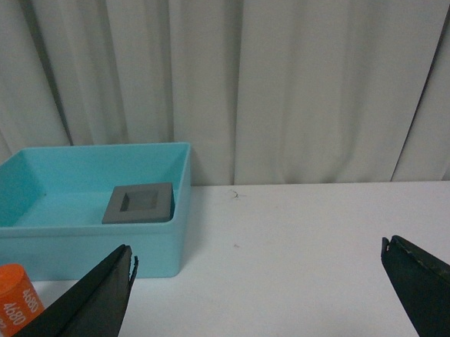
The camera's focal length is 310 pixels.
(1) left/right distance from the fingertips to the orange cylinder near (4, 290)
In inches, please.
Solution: 9.1 inches to the left
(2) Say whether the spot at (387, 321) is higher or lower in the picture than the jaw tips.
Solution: lower
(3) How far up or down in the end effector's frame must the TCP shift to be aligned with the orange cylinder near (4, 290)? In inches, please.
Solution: 7.3 inches down
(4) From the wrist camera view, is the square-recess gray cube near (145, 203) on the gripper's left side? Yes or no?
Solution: yes
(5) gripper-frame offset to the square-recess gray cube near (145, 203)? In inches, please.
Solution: 4.8 inches to the left, 7.5 inches down, 11.8 inches forward
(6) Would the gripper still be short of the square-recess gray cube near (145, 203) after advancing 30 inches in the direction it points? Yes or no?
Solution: no
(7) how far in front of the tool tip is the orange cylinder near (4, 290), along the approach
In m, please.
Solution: 0.135 meters
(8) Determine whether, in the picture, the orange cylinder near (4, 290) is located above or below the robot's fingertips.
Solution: below
